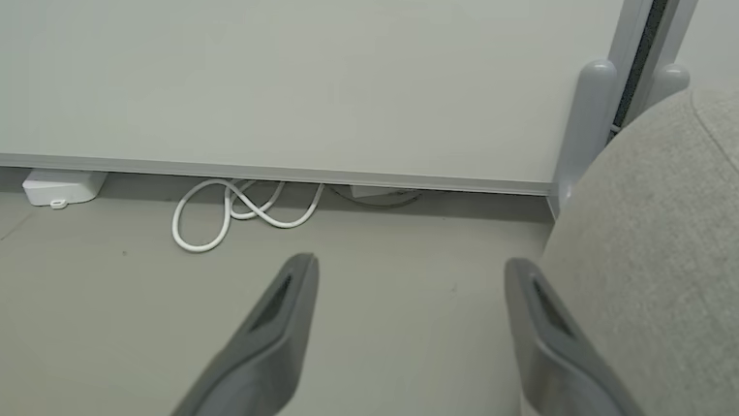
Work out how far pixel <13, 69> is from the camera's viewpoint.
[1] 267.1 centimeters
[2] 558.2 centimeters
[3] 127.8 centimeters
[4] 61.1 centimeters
[4]
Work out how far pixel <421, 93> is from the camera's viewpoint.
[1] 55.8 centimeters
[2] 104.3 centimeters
[1]
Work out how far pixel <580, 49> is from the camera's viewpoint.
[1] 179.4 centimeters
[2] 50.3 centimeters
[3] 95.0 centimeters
[2]
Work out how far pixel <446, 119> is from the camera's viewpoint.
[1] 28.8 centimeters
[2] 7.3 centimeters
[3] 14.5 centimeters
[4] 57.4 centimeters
[4]
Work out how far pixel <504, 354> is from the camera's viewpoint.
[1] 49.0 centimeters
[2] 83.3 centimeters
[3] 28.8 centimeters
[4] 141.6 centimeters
[1]
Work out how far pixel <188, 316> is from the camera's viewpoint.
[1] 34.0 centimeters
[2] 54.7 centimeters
[2]
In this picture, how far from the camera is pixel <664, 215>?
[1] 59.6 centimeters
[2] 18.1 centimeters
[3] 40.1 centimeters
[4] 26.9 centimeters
[2]
